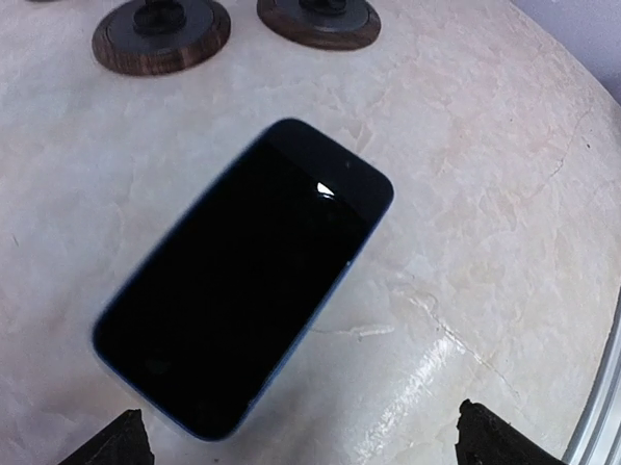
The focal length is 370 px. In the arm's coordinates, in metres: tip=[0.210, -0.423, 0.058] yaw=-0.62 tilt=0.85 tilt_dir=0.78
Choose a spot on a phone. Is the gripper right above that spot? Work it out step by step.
Phone: pixel (215, 311)
Spot straight below the gripper: (280, 419)
Offset right in the image: about -0.027 m
Offset up in the image: about 0.045 m
Image right, in the arm's axes = (cos(yaw), sin(yaw)) = (cos(-0.62), sin(-0.62)) = (0.814, -0.581)
Image up, in the arm's axes = (-sin(yaw), cos(yaw)) = (0.581, 0.814)
Move = offset right * image right + offset up * image up = -0.027 * (0.814, -0.581) + 0.045 * (0.581, 0.814) = (0.004, 0.052) m
New position = tip + move = (0.210, -0.423) + (0.004, 0.052) = (0.214, -0.371) m
Distance to move = sqrt(0.004^2 + 0.052^2) = 0.052 m
Lined up (within 0.02 m)? 0.052 >= 0.02, so no
